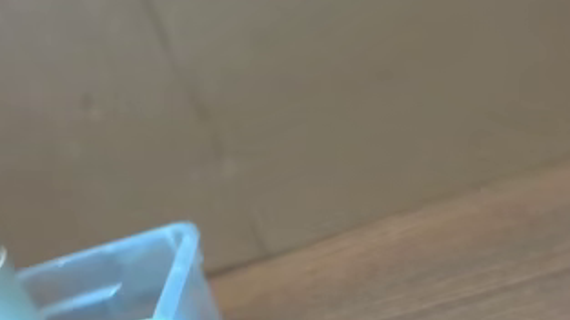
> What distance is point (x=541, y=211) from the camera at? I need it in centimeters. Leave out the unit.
56.5
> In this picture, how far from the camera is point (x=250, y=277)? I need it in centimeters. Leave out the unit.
66.0
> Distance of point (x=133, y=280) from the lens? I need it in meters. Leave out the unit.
0.533
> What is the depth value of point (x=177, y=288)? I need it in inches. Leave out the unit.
17.0
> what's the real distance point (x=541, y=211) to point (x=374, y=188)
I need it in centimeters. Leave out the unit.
17.2
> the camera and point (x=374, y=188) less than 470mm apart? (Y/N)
N.
